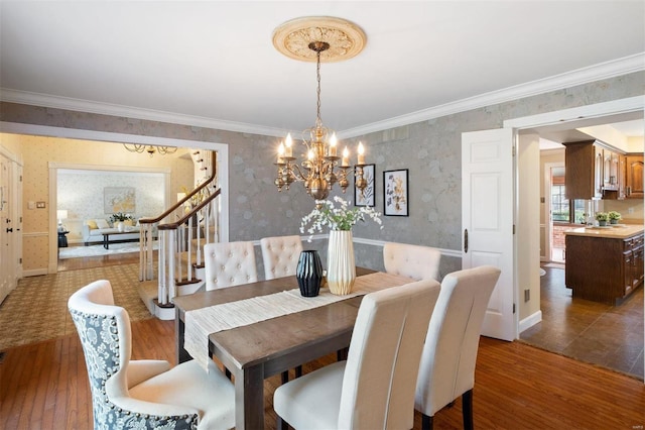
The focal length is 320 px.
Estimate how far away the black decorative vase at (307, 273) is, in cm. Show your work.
Edge pixels: (309, 249), (309, 297)
True size: about 30.7 cm
Apparent size = 297 - 249 = 48 px
Depth = focal length * true size / apparent size = 320 * 30.7 / 48 = 204.7 cm
